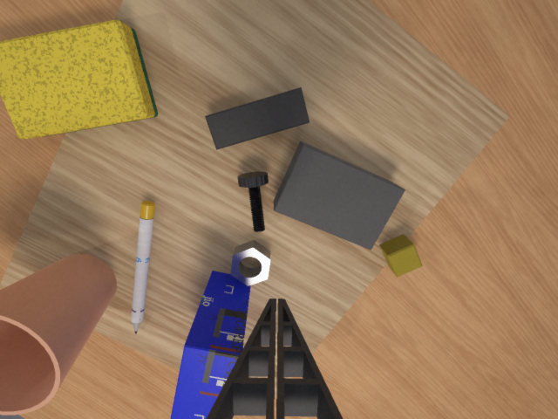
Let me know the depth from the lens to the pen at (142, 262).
The camera sees the pen at (142, 262) at a depth of 26.5 centimeters.
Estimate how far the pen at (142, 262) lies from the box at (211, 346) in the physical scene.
Going straight from the box at (211, 346) to the pen at (142, 262) covers 11.0 centimeters.
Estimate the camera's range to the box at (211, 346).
Relative to the camera, the box at (211, 346) sits at a depth of 19.6 centimeters.
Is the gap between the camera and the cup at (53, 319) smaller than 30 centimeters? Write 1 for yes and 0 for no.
1
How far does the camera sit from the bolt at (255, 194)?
From the lens, the bolt at (255, 194) is about 24.3 centimeters away.
